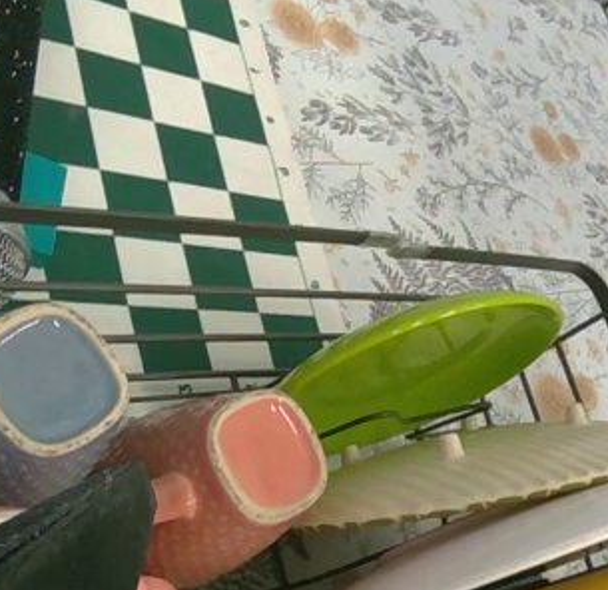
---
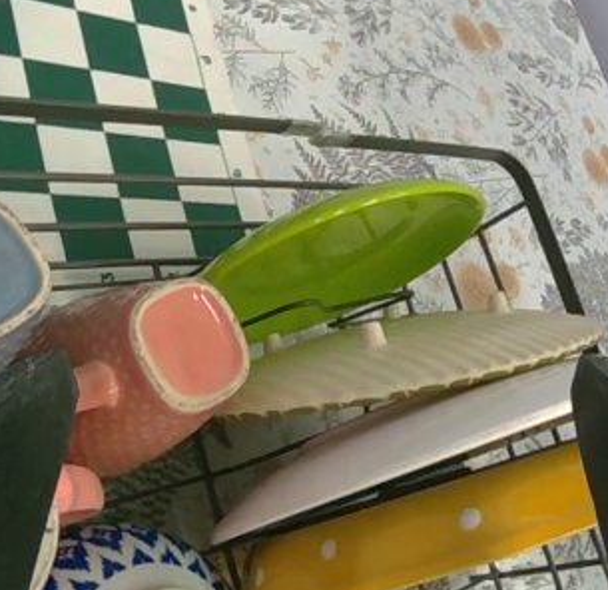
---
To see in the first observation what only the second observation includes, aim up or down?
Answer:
down
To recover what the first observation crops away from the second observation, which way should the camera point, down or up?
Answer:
down
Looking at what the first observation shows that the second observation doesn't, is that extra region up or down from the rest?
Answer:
up
